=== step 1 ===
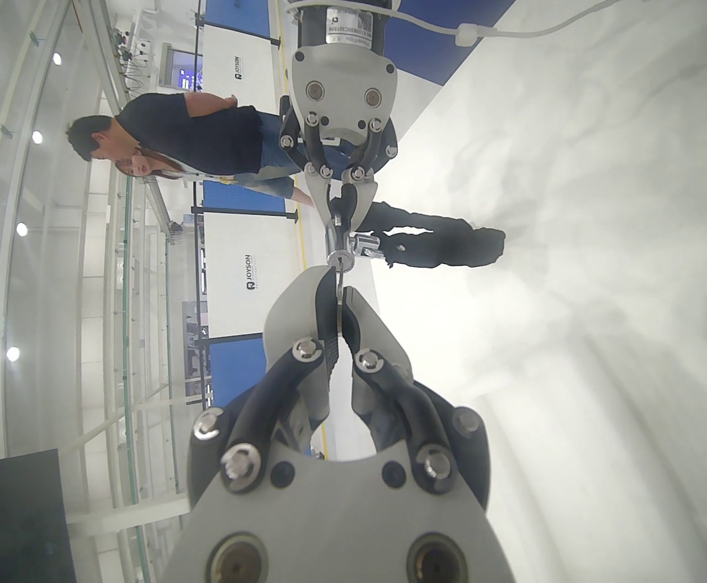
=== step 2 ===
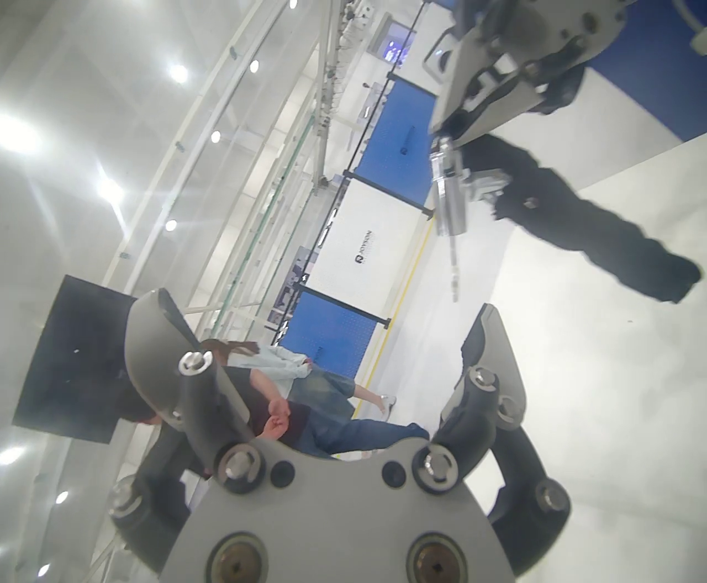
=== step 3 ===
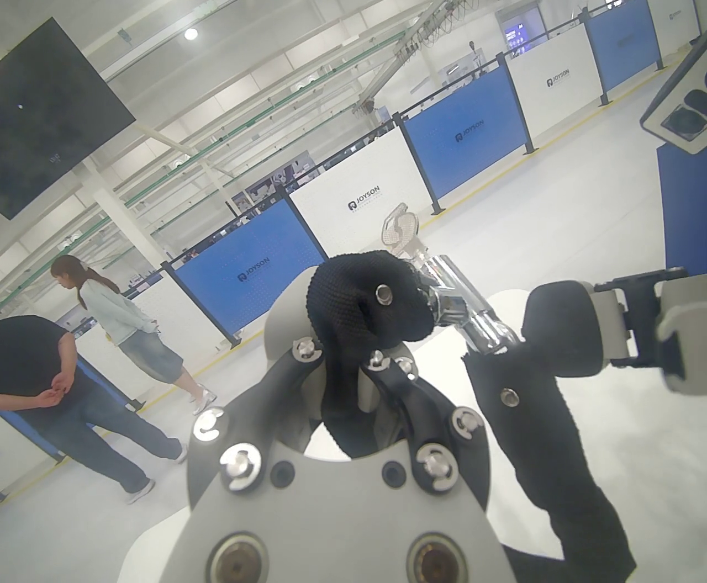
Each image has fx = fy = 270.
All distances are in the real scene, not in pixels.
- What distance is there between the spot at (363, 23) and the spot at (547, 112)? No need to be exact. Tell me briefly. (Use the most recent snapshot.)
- My estimate is 3.9 meters.
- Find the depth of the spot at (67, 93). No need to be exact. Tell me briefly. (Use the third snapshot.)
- Looks like 2.1 meters.
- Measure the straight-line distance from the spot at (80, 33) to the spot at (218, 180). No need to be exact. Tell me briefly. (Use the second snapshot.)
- Best guess: 2.7 meters.
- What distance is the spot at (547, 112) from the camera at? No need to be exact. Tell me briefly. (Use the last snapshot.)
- Approximately 3.0 meters.
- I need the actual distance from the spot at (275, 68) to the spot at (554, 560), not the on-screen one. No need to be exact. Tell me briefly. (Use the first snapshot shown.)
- Close to 5.0 meters.
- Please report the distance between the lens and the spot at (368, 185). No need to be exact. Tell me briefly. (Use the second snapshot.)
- Approximately 3.1 meters.
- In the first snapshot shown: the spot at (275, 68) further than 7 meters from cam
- no
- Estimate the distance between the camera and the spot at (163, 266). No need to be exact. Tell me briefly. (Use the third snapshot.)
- Its depth is about 2.7 meters.
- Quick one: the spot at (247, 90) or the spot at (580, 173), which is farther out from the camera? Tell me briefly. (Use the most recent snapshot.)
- Looks like the spot at (247, 90).
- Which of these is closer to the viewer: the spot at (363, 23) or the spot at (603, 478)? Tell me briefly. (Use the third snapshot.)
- Closer: the spot at (603, 478)
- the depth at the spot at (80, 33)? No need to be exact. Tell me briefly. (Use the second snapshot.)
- It's roughly 2.5 meters from the lens.
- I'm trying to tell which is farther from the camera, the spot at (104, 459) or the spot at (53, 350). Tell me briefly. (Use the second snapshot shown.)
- The more distant is the spot at (104, 459).
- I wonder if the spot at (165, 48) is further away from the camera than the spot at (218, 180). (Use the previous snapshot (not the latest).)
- no
